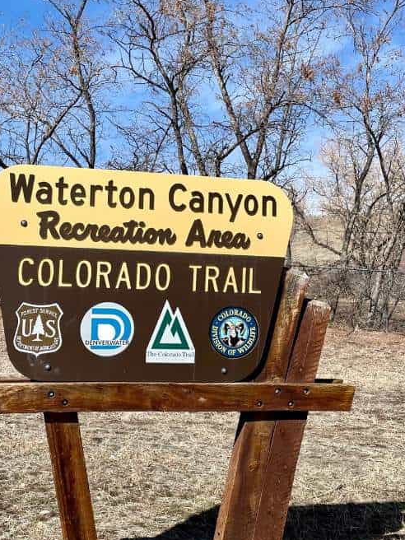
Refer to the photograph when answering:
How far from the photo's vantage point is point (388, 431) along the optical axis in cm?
854

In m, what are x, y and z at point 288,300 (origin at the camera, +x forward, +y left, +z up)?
(4.11, -0.42, -0.15)

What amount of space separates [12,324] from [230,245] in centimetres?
110

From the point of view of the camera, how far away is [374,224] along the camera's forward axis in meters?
21.0

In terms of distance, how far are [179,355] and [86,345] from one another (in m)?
0.46

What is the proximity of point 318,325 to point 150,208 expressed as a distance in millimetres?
1014

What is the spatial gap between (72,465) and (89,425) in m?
4.64

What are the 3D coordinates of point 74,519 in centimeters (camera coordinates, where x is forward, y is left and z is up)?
(393, 61, -119)

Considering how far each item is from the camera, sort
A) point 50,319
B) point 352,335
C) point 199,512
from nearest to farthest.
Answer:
point 50,319 → point 199,512 → point 352,335

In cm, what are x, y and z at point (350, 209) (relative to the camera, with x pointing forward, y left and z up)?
(2166, -381, 157)

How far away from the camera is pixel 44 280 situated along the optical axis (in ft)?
12.4

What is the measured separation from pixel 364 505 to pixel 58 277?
325 cm

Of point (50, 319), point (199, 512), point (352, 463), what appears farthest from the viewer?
point (352, 463)

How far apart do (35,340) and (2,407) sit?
1.10ft

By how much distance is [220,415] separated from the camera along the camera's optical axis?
956 cm

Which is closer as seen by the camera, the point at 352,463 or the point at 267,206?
the point at 267,206

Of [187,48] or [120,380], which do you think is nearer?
[120,380]

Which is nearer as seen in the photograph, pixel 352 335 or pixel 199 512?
pixel 199 512

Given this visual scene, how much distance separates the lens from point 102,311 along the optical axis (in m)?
3.87

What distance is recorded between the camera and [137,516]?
18.2 feet

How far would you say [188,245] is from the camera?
155 inches

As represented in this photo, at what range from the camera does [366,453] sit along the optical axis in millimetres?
7559

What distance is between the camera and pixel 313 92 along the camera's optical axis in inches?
756
